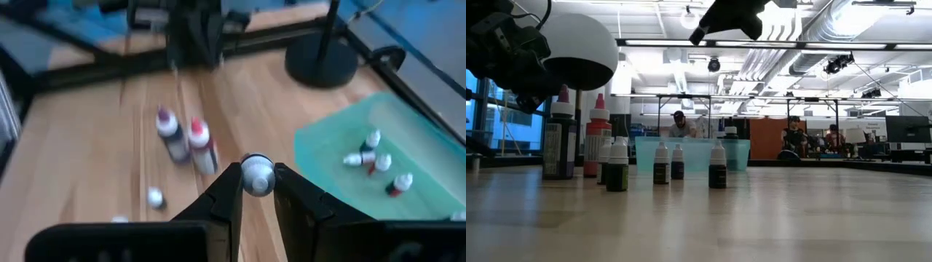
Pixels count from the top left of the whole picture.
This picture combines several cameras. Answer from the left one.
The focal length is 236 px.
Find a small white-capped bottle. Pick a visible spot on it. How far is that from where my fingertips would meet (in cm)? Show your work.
Where the fingertips would meet: at (257, 171), depth ≈ 10.9 cm
Small white-capped bottle: at (256, 174), depth ≈ 9.8 cm
Forward = object depth - fingertip depth = 9.8 - 10.9 = -1.1 cm
Right of the fingertips ≈ -0.1 cm
Down from the fingertips ≈ -0.1 cm
Straight-line distance = √(forward² + right² + down²) = √((-1.1)² + (-0.1)² + (-0.1)²) = 1.1 cm
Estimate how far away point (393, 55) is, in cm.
49.4
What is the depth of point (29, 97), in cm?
49.4
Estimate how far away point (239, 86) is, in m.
0.49
